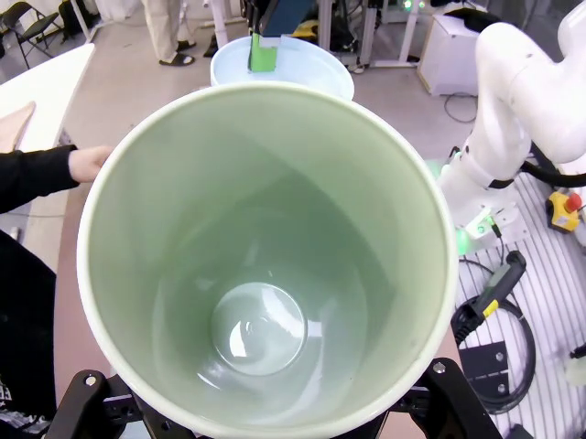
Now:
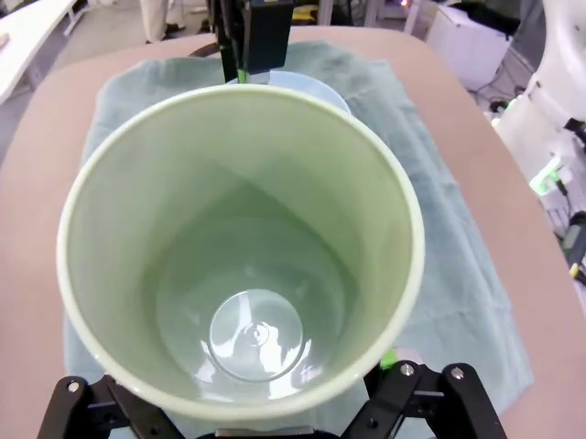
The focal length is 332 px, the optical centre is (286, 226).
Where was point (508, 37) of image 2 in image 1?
hidden
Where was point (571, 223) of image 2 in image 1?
[506, 260]
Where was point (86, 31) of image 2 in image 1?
[102, 51]
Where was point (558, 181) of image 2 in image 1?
[494, 225]
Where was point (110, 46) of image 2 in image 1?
[125, 66]
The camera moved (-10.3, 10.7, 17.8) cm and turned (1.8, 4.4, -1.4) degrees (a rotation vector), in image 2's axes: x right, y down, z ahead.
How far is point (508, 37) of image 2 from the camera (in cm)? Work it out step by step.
Same point in image 1: hidden, so can't triangulate
Depth by eye ≈ 147.1 cm
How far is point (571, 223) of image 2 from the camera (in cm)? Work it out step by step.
Same point in image 1: (506, 260)
Lens distortion: too large to triangulate
Depth by eye ≈ 43.4 cm
